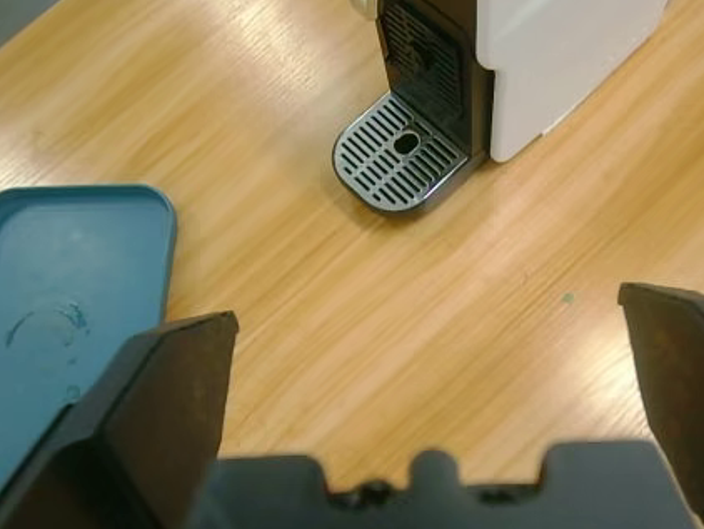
Between the machine @ (564, 0) and point (219, 239), the distance is 10.9 inches.
Between point (538, 14) and point (416, 351), the distance is 8.2 inches.
Between point (119, 75) and point (506, 424), the distance is 17.1 inches.
Between point (522, 60) and point (481, 466), the distance is 9.7 inches.
Of the machine @ (564, 0) and point (219, 239), the one with the larger depth is point (219, 239).
From the look of it, point (538, 14) is 10.8 inches from the camera.
The depth of point (119, 75) is 19.2 inches.
